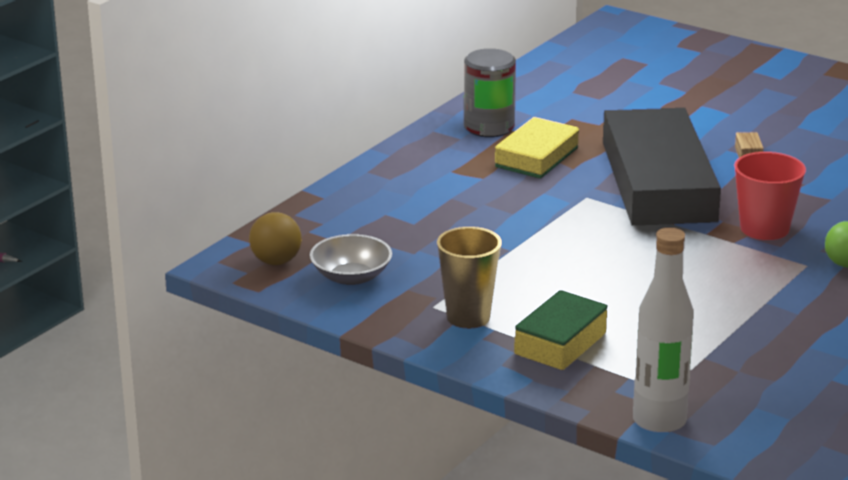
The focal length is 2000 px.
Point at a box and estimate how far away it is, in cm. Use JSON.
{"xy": [660, 167], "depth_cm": 266.2}
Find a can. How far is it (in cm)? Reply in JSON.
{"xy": [489, 92], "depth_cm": 282.9}
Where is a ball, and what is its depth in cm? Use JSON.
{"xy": [275, 238], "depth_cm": 249.9}
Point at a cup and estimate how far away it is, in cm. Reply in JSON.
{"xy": [468, 274], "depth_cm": 235.5}
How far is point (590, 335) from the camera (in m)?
2.35
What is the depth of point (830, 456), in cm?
216.2
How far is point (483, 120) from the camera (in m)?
2.85
